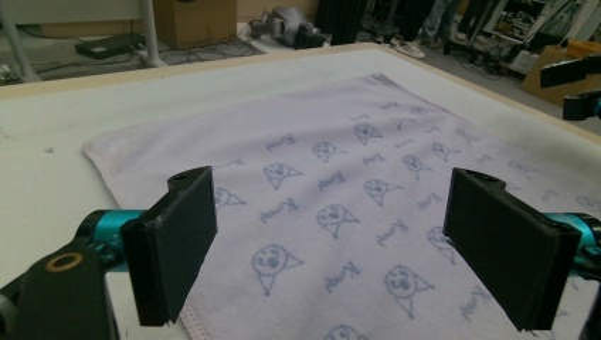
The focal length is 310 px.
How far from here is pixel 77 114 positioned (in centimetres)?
25.9

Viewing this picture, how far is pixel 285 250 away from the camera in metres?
0.18

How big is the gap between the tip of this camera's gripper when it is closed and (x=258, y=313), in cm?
8.1

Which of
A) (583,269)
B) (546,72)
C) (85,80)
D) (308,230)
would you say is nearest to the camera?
(583,269)

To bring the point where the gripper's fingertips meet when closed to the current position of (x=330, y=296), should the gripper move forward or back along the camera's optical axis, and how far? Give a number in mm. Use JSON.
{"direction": "forward", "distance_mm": 53}

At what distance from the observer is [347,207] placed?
0.22 m

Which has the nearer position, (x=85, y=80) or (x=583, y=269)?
(x=583, y=269)

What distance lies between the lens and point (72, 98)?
27.8cm

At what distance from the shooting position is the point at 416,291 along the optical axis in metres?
0.18

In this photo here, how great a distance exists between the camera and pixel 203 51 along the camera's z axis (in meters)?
2.16

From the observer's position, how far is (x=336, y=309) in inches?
6.34

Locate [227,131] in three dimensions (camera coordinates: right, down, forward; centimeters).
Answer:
(-6.5, -3.5, 27.5)

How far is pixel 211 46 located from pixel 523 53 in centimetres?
277.2

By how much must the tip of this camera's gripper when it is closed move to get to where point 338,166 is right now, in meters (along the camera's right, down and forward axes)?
(0.022, -0.011, 0.146)

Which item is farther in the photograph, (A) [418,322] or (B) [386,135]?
(B) [386,135]

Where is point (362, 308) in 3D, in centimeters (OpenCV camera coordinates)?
(3.3, 7.4, 16.4)

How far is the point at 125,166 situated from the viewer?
0.717 ft

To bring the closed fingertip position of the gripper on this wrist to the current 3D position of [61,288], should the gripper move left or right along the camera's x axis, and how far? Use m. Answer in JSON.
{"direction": "left", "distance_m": 0.050}

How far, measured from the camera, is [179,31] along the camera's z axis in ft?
6.74

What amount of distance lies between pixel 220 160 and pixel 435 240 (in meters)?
0.17

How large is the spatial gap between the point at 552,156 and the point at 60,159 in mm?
464

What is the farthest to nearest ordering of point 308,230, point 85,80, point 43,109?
point 85,80 → point 43,109 → point 308,230

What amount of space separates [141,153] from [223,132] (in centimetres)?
6.9

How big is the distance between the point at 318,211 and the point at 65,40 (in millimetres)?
2396

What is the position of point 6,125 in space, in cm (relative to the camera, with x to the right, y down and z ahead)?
(-22.5, -3.4, 23.3)

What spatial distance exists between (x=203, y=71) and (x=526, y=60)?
131.89 inches

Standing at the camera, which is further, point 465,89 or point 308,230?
point 465,89
